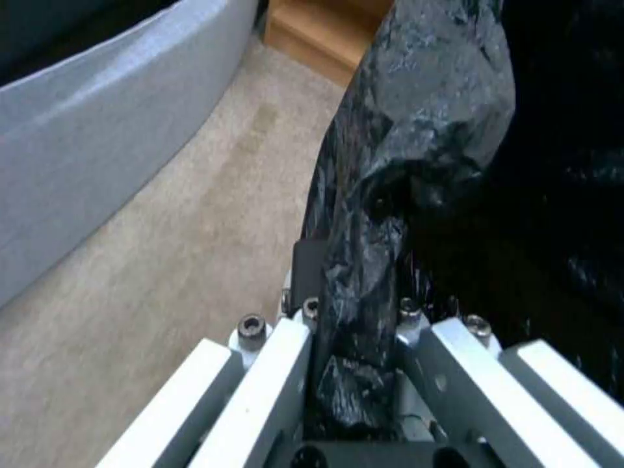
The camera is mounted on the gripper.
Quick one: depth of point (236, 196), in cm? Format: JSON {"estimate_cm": 59.1}
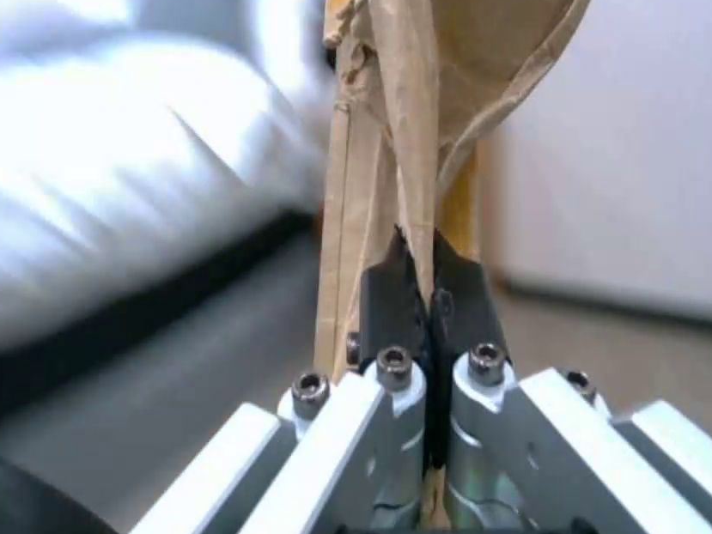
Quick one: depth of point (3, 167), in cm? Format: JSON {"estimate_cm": 60.1}
